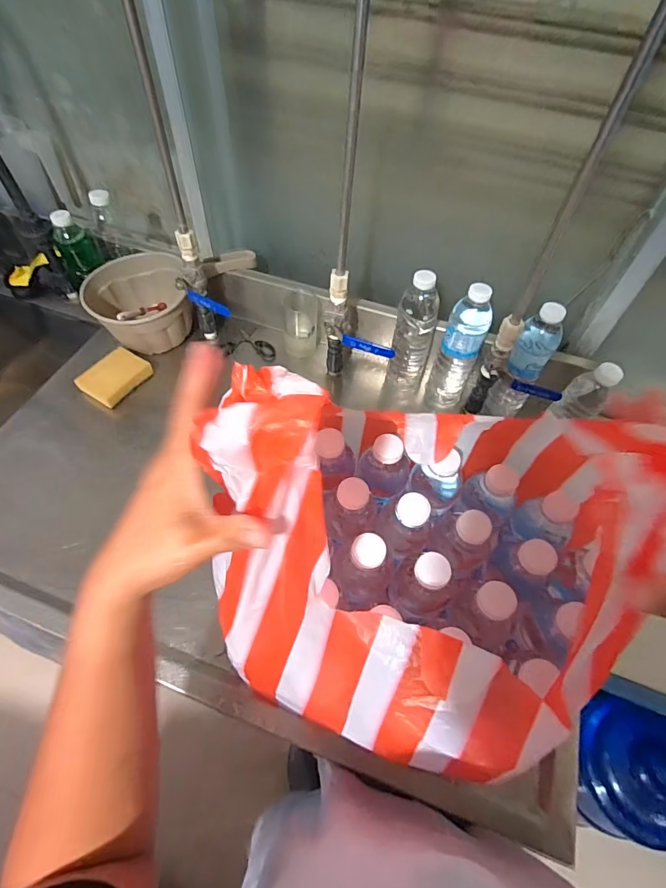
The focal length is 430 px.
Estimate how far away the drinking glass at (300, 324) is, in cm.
76.7
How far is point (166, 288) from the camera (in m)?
0.731
